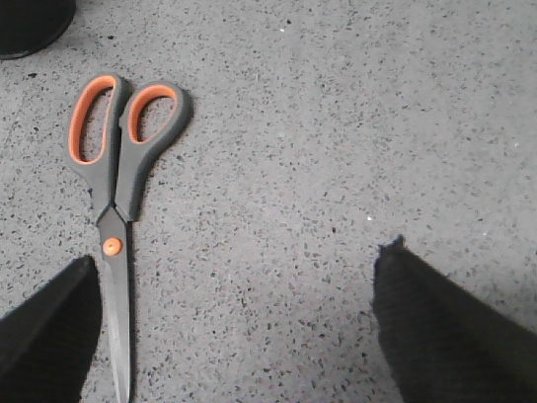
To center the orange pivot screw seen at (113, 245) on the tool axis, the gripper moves 7cm to the left and 7cm down.
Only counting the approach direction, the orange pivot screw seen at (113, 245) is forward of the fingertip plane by 13cm.
